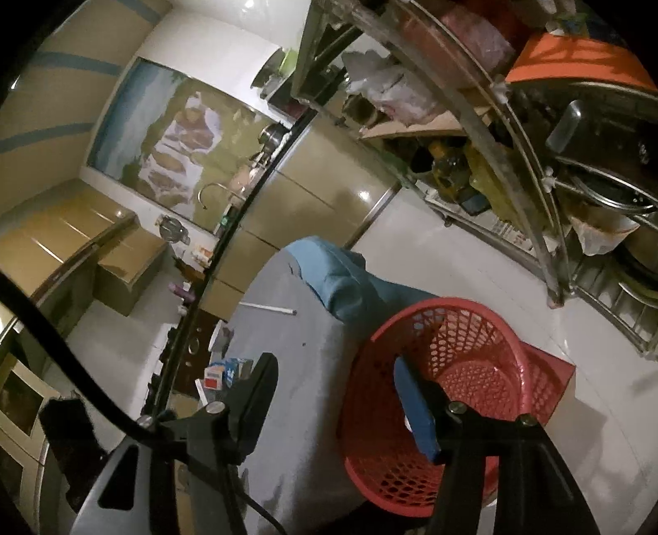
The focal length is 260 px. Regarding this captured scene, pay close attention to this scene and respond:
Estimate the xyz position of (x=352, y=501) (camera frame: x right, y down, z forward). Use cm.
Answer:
(2.9, 29.9, 22.5)

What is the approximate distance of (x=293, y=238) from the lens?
1667 mm

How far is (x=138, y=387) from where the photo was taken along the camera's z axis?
3.771ft

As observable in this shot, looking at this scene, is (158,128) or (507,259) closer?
(507,259)

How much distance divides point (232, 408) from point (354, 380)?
10.14 inches

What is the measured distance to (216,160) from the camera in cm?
187.9

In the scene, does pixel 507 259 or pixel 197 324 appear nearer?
pixel 507 259

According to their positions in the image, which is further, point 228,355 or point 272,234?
point 272,234

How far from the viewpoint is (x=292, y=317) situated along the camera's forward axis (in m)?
0.460

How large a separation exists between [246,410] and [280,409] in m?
0.302

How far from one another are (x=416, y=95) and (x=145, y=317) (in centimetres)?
213.2

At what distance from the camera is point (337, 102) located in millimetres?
1310

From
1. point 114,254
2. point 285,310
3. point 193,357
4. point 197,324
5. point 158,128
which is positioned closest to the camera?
point 285,310

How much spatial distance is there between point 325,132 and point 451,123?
1.196 metres

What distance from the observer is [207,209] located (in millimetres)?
2052

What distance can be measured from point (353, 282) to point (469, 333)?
189 mm

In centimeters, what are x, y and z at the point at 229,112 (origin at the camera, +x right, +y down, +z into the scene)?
(-81.6, -129.7, 171.2)

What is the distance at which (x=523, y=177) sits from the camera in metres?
0.349

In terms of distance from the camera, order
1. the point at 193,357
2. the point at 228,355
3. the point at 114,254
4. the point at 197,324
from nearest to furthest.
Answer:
the point at 228,355 < the point at 193,357 < the point at 197,324 < the point at 114,254

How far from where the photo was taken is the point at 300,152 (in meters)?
1.427

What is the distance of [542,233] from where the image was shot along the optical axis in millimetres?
406

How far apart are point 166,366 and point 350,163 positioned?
1505 mm

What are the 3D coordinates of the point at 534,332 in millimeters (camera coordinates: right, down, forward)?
(622, 180, 568)
